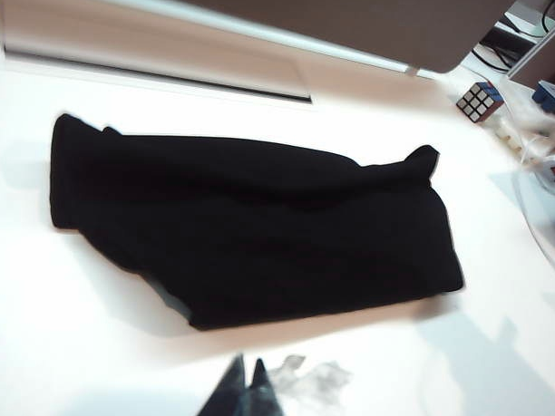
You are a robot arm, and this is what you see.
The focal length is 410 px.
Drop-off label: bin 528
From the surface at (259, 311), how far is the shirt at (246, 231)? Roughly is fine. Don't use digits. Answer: three inches
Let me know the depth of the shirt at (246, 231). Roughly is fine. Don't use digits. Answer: fourteen inches
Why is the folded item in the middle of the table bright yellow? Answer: It isn't yellow; the folded item in the middle is black.
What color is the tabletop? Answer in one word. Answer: White
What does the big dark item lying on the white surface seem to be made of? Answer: Fabric
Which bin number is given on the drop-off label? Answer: The drop-off label gives bin 528.
